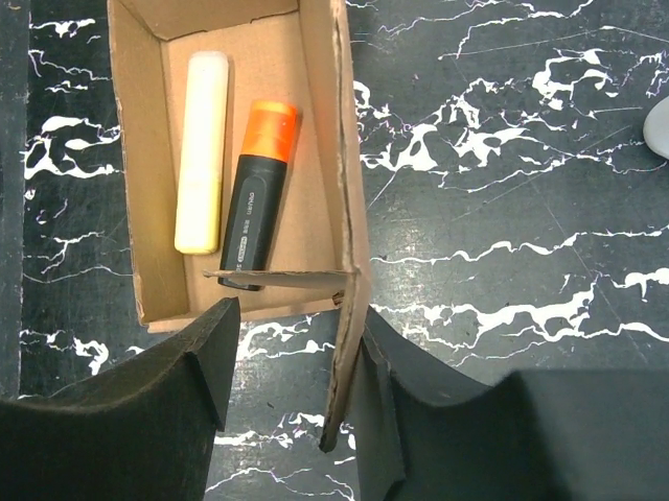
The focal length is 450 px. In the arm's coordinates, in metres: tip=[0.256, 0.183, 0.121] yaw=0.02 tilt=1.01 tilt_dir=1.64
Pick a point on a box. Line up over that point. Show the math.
Box: pixel (283, 37)
Where the gripper would land: (309, 311)
Gap right in the picture ≈ -0.016 m
Gap up in the picture ≈ 0.164 m
Picture right, in the arm's axes = (cos(yaw), sin(yaw)) = (cos(0.02), sin(0.02)) = (1.000, 0.020)
Picture up, in the arm's axes = (-sin(yaw), cos(yaw)) = (-0.020, 1.000)
Move = gap right · picture right + gap up · picture up = -0.016 · (1.000, 0.020) + 0.164 · (-0.020, 1.000) = (-0.019, 0.164) m
Goal = tip + move = (0.256, 0.183) + (-0.019, 0.164) = (0.237, 0.347) m
Distance to move = √((-0.019)² + 0.164²) = 0.165 m
Lined up to begin with (within 0.02 m)? 0.165 ≥ 0.02, so no
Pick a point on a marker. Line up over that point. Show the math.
Marker: pixel (268, 143)
Where the gripper would land: (309, 311)
Gap right in the picture ≈ -0.022 m
Gap up in the picture ≈ 0.090 m
Picture right, in the arm's axes = (cos(yaw), sin(yaw)) = (cos(0.02), sin(0.02)) = (1.000, 0.020)
Picture up, in the arm's axes = (-sin(yaw), cos(yaw)) = (-0.020, 1.000)
Move = gap right · picture right + gap up · picture up = -0.022 · (1.000, 0.020) + 0.090 · (-0.020, 1.000) = (-0.024, 0.090) m
Goal = tip + move = (0.256, 0.183) + (-0.024, 0.090) = (0.232, 0.273) m
Distance to move = √((-0.024)² + 0.090²) = 0.093 m
Lined up to begin with (within 0.02 m)? 0.093 ≥ 0.02, so no
